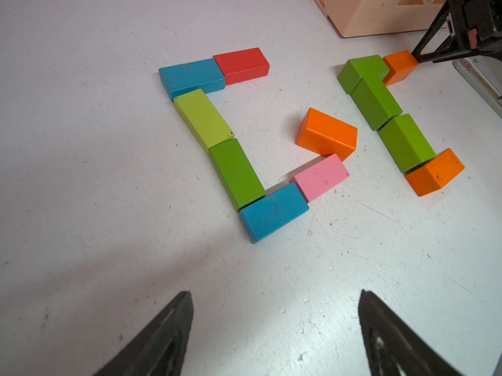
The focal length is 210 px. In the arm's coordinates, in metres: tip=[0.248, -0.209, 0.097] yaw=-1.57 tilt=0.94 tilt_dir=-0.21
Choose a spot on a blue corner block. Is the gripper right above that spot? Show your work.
Blue corner block: pixel (273, 211)
Spot straight below the gripper: (244, 298)
Error right in the picture ≈ 0.019 m
Error up in the picture ≈ 0.065 m
Picture right, in the arm's axes = (cos(yaw), sin(yaw)) = (cos(-1.57), sin(-1.57)) = (0.001, -1.000)
Picture up, in the arm's axes = (-sin(yaw), cos(yaw)) = (1.000, 0.001)
Move = error right × picture right + error up × picture up = 0.019 × (0.001, -1.000) + 0.065 × (1.000, 0.001) = (0.065, -0.019) m
Target = tip + move = (0.248, -0.209) + (0.065, -0.019) = (0.313, -0.228) m
Length of the move = √(0.065² + (-0.019)²) = 0.068 m
Lined up (within 0.02 m)? 0.068 ≥ 0.02, so no
